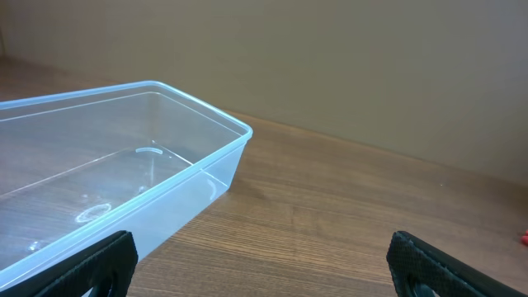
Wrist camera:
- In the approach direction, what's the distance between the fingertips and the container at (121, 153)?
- 27.5 centimeters forward.
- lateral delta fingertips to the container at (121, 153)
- Probably 20.7 centimeters to the left.
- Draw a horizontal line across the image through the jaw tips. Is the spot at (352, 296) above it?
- No.
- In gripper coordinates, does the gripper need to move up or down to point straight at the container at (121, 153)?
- It's down.
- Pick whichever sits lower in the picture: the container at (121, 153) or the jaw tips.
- In the picture, the jaw tips appear lower than the container at (121, 153).
